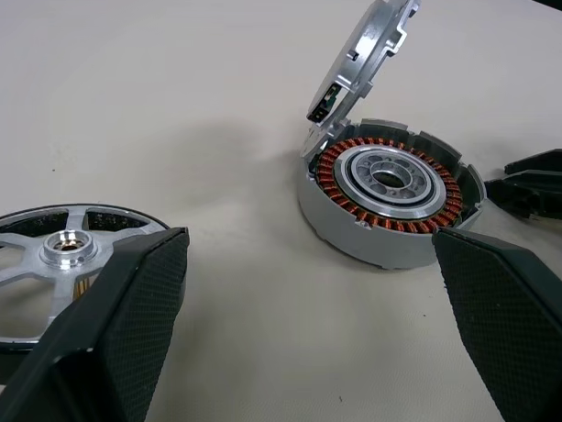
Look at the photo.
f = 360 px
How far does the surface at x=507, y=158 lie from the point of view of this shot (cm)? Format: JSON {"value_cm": 26.0}
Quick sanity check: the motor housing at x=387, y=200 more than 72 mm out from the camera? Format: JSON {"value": true}
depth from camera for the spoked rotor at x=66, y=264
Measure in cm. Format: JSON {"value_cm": 12.0}
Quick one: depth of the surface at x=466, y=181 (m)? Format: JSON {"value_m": 0.196}
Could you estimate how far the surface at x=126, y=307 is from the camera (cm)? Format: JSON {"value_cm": 6.2}
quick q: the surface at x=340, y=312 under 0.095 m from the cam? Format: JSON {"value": false}
